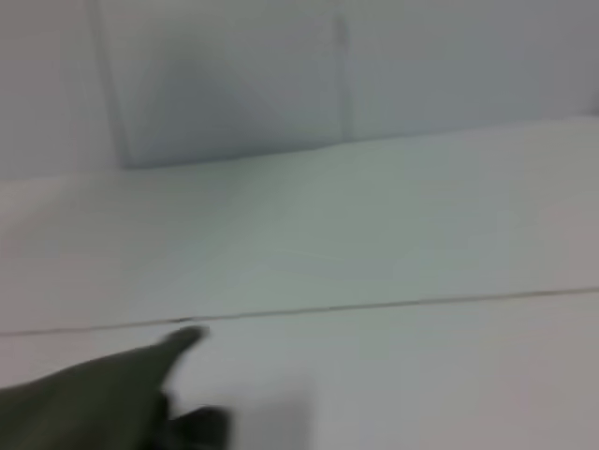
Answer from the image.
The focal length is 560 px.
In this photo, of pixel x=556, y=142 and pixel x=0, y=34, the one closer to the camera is pixel x=556, y=142.
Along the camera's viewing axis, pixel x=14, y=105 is 0.989m out.
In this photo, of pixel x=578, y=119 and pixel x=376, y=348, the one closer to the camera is pixel x=376, y=348.
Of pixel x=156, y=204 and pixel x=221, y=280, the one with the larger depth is pixel x=156, y=204.
